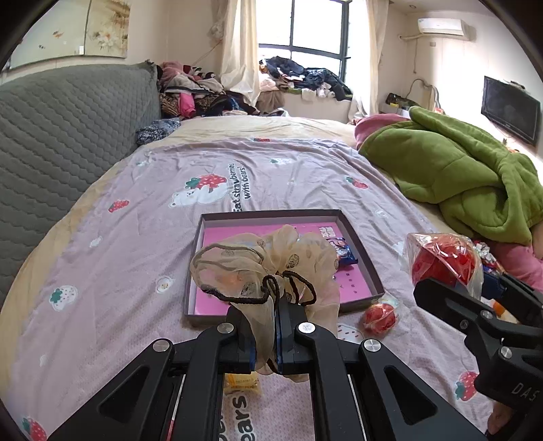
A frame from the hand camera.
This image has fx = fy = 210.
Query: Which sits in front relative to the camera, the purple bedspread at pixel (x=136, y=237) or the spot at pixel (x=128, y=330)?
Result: The spot at pixel (x=128, y=330)
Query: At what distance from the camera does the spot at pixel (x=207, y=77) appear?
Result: 69.7 inches
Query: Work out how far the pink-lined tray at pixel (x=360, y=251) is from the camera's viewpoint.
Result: 14.3 inches
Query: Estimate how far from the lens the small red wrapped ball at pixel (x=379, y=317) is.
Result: 9.2 inches
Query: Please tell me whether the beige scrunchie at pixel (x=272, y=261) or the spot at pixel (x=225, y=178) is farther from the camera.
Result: The spot at pixel (x=225, y=178)
